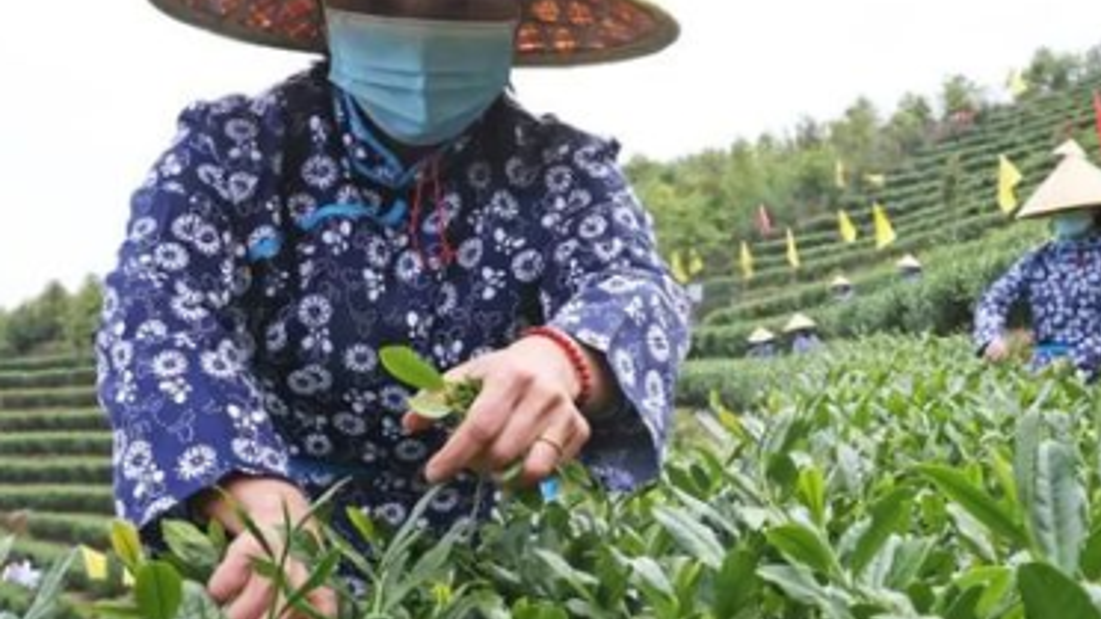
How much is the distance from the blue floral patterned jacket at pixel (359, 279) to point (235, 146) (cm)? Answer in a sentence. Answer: The real-world distance between the blue floral patterned jacket at pixel (359, 279) and point (235, 146) is approximately 14.0 centimetres.
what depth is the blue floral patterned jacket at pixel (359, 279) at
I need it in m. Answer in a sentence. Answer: From the lens, the blue floral patterned jacket at pixel (359, 279) is about 1.571 metres away.
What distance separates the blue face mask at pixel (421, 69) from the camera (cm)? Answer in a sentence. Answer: Looking through the camera, the blue face mask at pixel (421, 69) is about 158.2 centimetres away.
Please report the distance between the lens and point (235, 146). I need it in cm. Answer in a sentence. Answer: From the lens, point (235, 146) is about 154.8 centimetres away.
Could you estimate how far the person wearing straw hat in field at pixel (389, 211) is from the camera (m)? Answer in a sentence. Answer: The z-distance from the camera to the person wearing straw hat in field at pixel (389, 211) is 1.603 metres.
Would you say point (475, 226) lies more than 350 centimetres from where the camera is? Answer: No
